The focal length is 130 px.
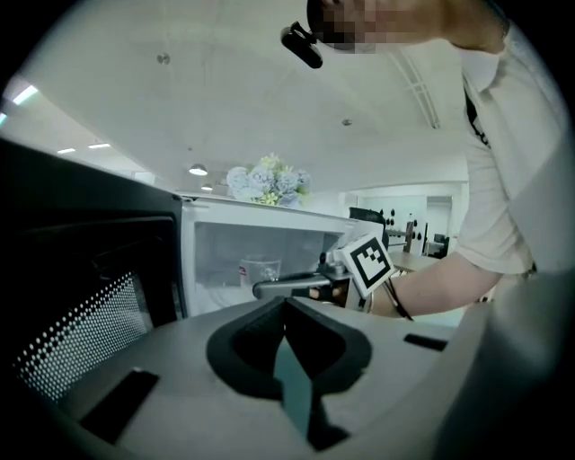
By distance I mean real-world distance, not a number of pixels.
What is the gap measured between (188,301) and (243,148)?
461.1cm

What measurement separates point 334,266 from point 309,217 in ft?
0.29

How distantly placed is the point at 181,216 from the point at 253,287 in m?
0.13

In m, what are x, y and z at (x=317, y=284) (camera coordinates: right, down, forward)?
(0.042, 0.077, 0.176)

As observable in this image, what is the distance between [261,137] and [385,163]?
3.39 m

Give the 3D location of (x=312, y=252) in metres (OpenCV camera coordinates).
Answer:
(0.071, 0.068, 0.376)

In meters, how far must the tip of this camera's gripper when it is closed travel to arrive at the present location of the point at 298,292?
0.07

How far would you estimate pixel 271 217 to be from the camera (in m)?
0.19

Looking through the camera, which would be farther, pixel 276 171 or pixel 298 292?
pixel 276 171

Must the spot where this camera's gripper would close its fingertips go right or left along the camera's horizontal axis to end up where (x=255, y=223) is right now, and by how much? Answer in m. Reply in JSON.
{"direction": "left", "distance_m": 0.052}

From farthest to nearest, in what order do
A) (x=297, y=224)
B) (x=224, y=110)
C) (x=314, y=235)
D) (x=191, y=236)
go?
(x=224, y=110)
(x=314, y=235)
(x=297, y=224)
(x=191, y=236)

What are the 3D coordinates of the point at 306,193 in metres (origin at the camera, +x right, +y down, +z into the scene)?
(0.038, -0.068, 0.255)

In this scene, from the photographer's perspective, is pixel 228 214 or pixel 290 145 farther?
pixel 290 145

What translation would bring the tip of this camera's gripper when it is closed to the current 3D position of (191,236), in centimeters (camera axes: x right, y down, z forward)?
(-12.8, -4.3, 3.9)

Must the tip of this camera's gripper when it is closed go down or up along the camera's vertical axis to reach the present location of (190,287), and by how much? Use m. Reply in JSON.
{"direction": "down", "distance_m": 0.025}

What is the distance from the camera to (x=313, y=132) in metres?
3.05

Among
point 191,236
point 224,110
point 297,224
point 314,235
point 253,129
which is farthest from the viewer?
point 253,129

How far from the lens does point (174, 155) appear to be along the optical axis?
3.21 metres

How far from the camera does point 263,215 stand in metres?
0.19

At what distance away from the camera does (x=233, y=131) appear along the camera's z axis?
298.1cm

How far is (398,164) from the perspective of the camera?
2571 millimetres

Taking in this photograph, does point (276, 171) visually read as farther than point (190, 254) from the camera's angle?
Yes

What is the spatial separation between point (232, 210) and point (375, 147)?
4405 mm

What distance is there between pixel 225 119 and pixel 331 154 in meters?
3.21

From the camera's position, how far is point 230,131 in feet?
9.73

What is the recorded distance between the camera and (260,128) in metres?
2.94

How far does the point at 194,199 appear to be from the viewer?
14.1 centimetres
